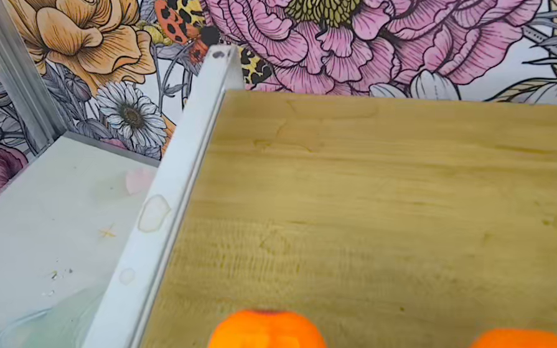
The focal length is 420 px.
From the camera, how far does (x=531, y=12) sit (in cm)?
32.6

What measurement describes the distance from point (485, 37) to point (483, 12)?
21 millimetres

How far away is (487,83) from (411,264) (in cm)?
29.6

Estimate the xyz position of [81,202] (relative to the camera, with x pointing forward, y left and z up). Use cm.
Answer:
(60.7, 29.0, -3.8)

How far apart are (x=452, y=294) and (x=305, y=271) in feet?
0.152

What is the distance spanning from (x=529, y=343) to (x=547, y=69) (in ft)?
1.090

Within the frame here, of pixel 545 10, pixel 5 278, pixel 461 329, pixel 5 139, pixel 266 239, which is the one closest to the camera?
pixel 461 329

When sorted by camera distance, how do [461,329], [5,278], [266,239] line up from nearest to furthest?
[461,329], [266,239], [5,278]

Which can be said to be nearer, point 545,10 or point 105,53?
point 545,10

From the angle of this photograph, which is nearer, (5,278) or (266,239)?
(266,239)

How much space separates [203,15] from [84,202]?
324 mm

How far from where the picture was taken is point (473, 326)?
128 mm

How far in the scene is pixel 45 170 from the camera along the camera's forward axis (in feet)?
2.140

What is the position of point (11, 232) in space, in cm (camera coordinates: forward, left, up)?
(57.6, 37.4, -7.5)

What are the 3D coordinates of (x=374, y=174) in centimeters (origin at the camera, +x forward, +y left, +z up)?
(16.7, -3.8, 0.0)

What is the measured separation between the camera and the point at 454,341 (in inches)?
4.95

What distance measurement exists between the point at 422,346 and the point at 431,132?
0.088m

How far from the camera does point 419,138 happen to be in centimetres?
17.9

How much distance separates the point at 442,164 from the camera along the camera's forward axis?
169mm

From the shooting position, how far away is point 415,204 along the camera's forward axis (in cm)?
15.8

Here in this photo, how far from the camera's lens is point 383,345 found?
0.412ft

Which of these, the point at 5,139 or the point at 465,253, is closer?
the point at 465,253

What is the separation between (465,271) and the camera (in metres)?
0.140
